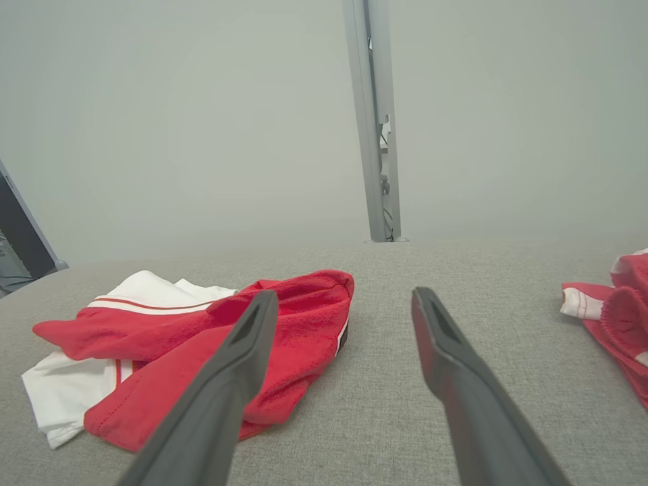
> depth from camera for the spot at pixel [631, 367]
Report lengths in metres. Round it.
0.19
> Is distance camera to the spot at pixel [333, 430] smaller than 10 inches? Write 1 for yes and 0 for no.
1
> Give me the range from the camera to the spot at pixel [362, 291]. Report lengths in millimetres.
338
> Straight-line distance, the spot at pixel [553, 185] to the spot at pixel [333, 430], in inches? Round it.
26
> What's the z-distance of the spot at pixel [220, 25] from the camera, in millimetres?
662
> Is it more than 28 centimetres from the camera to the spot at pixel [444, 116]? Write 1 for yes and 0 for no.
1
